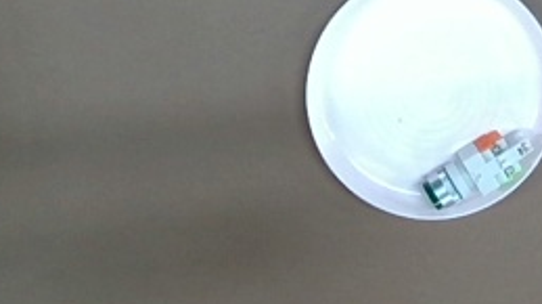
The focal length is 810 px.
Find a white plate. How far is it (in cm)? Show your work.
Location: (434, 59)
Opposite edges: (343, 182), (521, 5)
Size in the image = sqrt((521 - 343)^2 + (182 - 5)^2) = 251 px
Real size: about 18.4 cm
Depth = focal length * real size / size in the image = 810 * 18.4 / 251 = 59.4 cm
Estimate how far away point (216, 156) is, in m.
0.611
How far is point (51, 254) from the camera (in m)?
0.615
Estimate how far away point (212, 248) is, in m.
0.617
